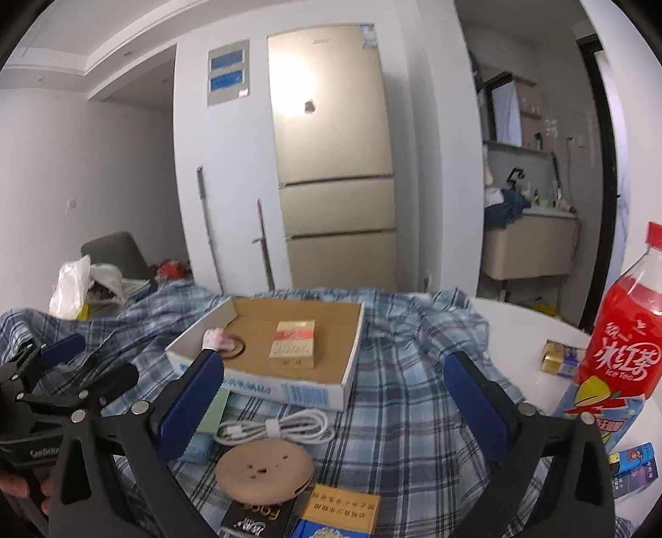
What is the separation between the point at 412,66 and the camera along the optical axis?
121.3 cm

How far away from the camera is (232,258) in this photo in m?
1.817

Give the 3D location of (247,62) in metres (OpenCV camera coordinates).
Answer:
(-0.586, -1.452, 1.334)

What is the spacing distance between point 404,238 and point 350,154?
32.60 inches

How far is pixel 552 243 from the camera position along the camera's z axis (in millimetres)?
1154

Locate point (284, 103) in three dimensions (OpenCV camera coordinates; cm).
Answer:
(-21.0, -75.7, 100.9)

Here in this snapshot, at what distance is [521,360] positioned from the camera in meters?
0.272

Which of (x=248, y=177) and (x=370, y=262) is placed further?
(x=248, y=177)

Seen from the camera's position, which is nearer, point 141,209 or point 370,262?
point 370,262

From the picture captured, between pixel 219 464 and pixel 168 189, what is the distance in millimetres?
3770

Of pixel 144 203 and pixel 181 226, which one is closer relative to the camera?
pixel 144 203

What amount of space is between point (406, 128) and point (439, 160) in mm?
499

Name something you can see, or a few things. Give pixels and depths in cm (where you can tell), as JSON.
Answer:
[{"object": "tan disc", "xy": [264, 464], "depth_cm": 15.9}, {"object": "coiled white cable", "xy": [278, 429]}, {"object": "red iced-tea bottle", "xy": [633, 328]}, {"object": "box", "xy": [264, 390], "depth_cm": 25.5}, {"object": "bare white table", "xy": [524, 323], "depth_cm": 35.0}]

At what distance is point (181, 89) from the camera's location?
139.8 cm

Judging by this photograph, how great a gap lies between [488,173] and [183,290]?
1419mm

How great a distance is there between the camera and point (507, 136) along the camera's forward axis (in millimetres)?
1462

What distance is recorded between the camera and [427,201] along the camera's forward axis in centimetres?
142.6

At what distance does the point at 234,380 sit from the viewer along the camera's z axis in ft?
0.856
